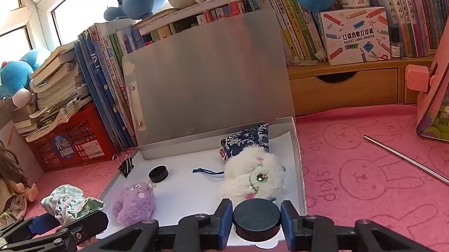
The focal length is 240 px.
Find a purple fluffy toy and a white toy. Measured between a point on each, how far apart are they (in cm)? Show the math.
Purple fluffy toy: at (133, 206), depth ~ 27.3 cm
White toy: at (254, 174), depth ~ 25.6 cm
Difference across the image ~ 16.1 cm
Depth difference = 27.3 - 25.6 = 1.7 cm
Straight-line distance = sqrt(difference across the image**2 + depth difference**2) = sqrt(16.1**2 + 1.7**2) = 16.2 cm
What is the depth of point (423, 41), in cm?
33.8
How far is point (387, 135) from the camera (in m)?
0.331
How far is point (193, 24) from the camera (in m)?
0.394
